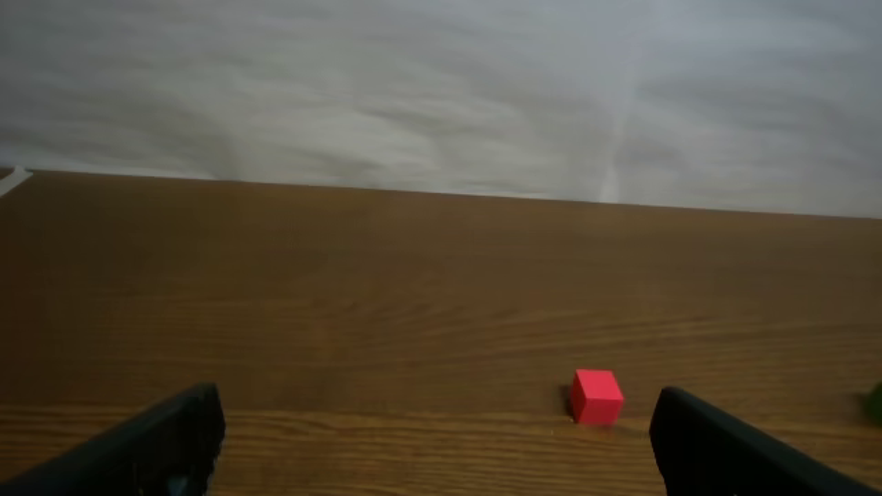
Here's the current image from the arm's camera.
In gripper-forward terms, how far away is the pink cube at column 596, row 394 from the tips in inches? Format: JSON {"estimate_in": 6}
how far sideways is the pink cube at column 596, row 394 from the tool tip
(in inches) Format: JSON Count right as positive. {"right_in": 4}
